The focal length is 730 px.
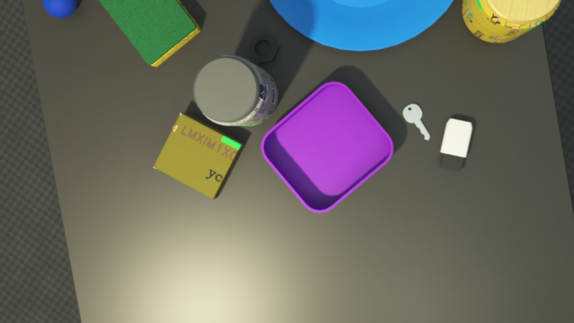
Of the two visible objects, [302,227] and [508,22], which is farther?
[302,227]

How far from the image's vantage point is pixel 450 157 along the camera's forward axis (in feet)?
2.802

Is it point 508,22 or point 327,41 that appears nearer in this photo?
point 508,22

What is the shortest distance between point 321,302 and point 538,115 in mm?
339

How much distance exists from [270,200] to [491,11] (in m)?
0.339

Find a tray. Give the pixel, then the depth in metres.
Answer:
(327, 147), 0.878 metres

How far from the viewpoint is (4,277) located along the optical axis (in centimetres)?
180.4

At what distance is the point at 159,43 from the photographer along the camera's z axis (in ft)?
2.843

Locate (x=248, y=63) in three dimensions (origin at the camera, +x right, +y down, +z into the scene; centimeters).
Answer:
(-4.0, -10.1, 75.4)

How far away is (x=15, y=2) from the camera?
1771 mm

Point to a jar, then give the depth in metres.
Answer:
(234,91), 0.738 metres

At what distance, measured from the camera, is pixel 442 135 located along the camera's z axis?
866 mm

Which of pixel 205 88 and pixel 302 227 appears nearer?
pixel 205 88

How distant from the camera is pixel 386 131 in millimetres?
872

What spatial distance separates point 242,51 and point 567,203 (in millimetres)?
424

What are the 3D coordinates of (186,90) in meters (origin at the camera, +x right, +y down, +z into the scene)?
(-0.123, -0.087, 0.896)

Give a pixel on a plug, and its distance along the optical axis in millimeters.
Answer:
(455,143), 851 millimeters

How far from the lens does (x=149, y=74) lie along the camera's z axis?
2.952ft

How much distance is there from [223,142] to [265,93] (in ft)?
0.390

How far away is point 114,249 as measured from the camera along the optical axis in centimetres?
91.4

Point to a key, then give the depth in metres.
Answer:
(415, 118), 0.865 metres
